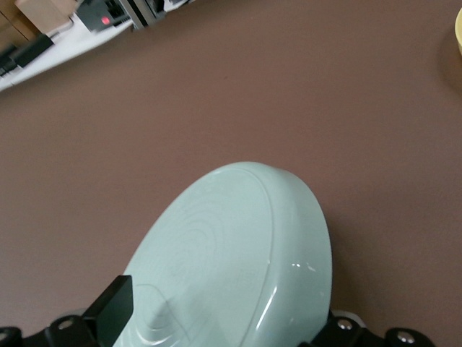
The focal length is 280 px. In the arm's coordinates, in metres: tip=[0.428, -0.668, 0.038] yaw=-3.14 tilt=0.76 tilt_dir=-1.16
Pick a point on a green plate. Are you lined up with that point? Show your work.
Green plate: at (231, 268)
Spot straight below the gripper: (215, 282)
Offset right in the image ≈ 0.023 m
Offset up in the image ≈ -0.003 m
Image right, in the arm's axes = (cos(yaw), sin(yaw)) = (cos(-3.14), sin(-3.14)) = (-1.000, -0.002)
Image up, in the arm's axes = (-sin(yaw), cos(yaw)) = (0.002, -1.000)
Move = offset right * image right + offset up * image up = 0.023 * (-1.000, -0.002) + (-0.003) * (0.002, -1.000) = (-0.023, 0.003) m
Target = tip + move = (0.428, -0.668) + (-0.023, 0.003) = (0.405, -0.665) m
Length of the move = sqrt((-0.023)^2 + 0.003^2) = 0.023 m
Lined up (within 0.02 m)? 0.023 >= 0.02, so no
